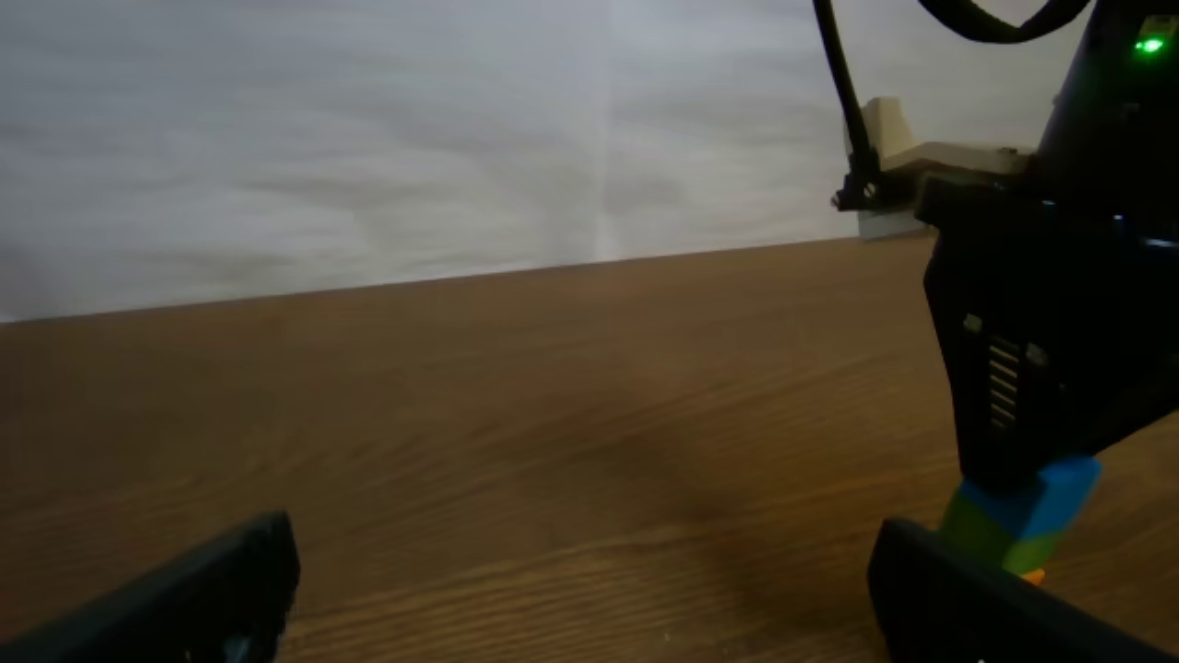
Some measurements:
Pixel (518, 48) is 0.23 metres above the table.
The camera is 0.26 metres above the table.
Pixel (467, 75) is 0.20 metres above the table.
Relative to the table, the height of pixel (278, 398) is 0.00 metres.
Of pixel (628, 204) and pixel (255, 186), pixel (255, 186) is higher.
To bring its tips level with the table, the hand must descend 0.18 metres.
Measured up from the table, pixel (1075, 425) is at 0.16 metres.
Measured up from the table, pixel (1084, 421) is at 0.16 metres.
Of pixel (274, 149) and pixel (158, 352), pixel (158, 352) is lower.
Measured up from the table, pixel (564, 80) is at 0.20 metres.
